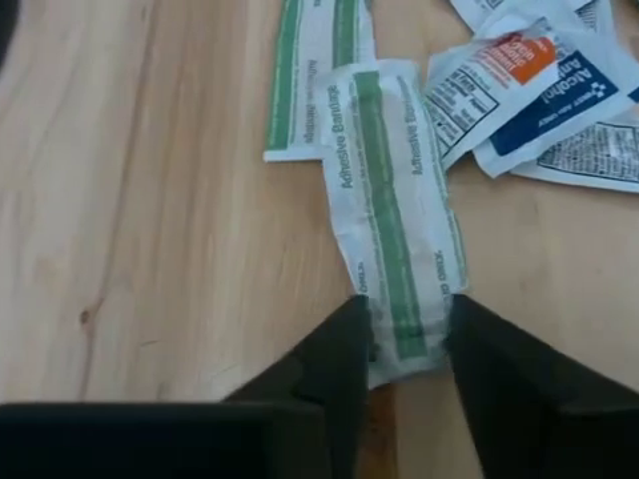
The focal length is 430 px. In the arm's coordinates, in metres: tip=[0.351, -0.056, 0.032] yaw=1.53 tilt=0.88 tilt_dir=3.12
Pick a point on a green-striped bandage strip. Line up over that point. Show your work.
Green-striped bandage strip: pixel (393, 218)
Going straight down, the gripper lands at: (411, 318)
Error right in the picture: about -0.004 m
Error up in the picture: about 0.018 m
Picture right, in the arm's axes = (cos(yaw), sin(yaw)) = (cos(1.53), sin(1.53)) = (0.041, 0.999)
Picture up, in the arm's axes = (-sin(yaw), cos(yaw)) = (-0.999, 0.041)
Move = error right * picture right + error up * picture up = -0.004 * (0.041, 0.999) + 0.018 * (-0.999, 0.041) = (-0.018, -0.003) m
Target = tip + move = (0.351, -0.056) + (-0.018, -0.003) = (0.333, -0.059) m
Length of the move = sqrt((-0.018)^2 + (-0.003)^2) = 0.018 m
Lined up before the move (within 0.02 m)? 0.018 < 0.02, so yes
